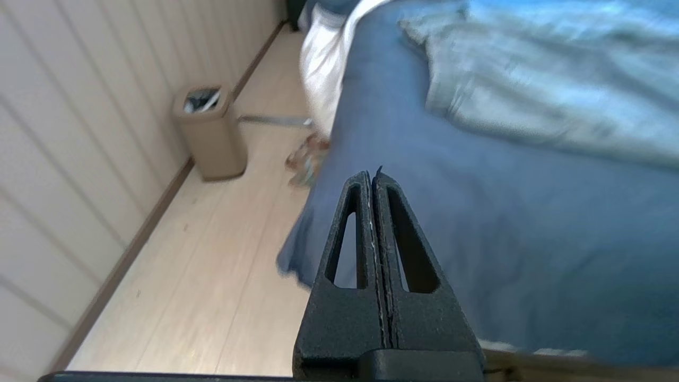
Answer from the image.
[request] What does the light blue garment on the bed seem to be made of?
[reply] It seems to be made of denim.
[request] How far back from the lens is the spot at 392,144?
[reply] about 44.6 centimeters
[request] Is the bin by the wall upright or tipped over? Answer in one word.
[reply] Upright
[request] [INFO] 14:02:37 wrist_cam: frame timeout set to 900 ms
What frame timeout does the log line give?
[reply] The log line gives a frame timeout of 900 ms.
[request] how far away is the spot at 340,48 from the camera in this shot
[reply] about 92.1 centimeters
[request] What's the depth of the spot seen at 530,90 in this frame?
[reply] about 47.4 centimeters
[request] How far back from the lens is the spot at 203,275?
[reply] about 98.5 centimeters
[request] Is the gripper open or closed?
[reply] It is closed.
